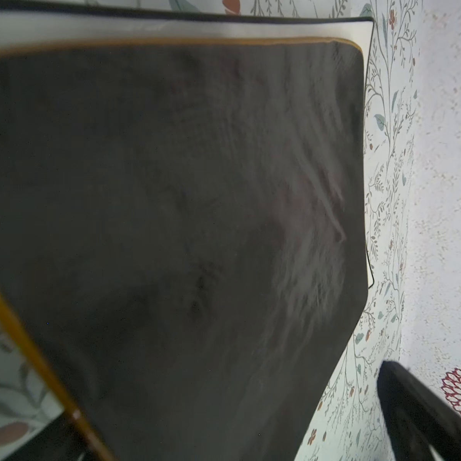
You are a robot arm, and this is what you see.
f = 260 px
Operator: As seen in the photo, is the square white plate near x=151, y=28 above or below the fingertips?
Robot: above
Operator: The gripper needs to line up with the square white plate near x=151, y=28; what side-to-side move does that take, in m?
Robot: 0.03 metres to the left
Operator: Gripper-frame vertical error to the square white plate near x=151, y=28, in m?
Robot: 0.11 metres up
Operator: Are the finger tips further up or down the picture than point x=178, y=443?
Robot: up
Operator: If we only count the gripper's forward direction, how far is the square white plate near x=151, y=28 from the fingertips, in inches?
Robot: 2 inches
